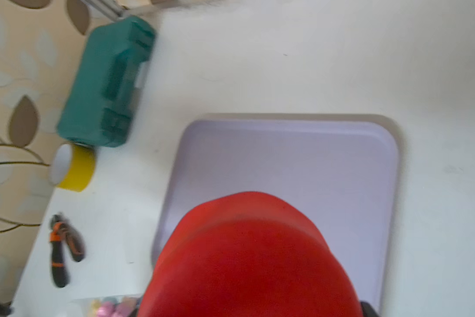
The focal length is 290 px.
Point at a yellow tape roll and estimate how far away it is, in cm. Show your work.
Pixel: (75, 171)
Edges: (67, 189), (77, 145)
Size in pixels = √((77 - 67)² + (189 - 145)²) = 45 px
Physical size ≈ 8.6 cm
Depth = focal length × physical size / size in pixels = 290 × 8.6 / 45 = 55.4 cm
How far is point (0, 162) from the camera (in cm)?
64.5
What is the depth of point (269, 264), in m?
0.076
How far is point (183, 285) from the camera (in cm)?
7.5
